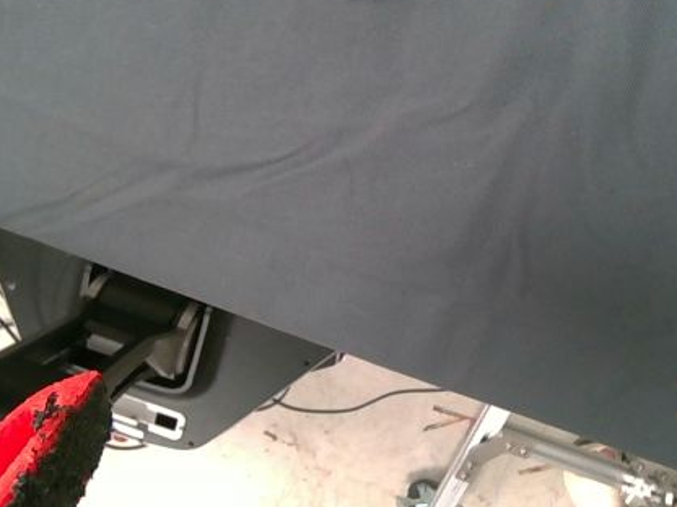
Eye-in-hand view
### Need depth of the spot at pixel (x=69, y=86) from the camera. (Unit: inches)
It's roughly 11.2 in from the lens.

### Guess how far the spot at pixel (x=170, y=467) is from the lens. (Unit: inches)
I'd say 55.1 in.

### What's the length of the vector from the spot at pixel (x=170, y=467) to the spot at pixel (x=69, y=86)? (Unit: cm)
About 126.6 cm apart.

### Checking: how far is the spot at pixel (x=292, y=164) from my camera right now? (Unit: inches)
The depth is 11.4 in.

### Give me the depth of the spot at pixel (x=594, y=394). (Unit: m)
Roughly 0.319 m.

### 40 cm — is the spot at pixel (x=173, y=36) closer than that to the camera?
yes

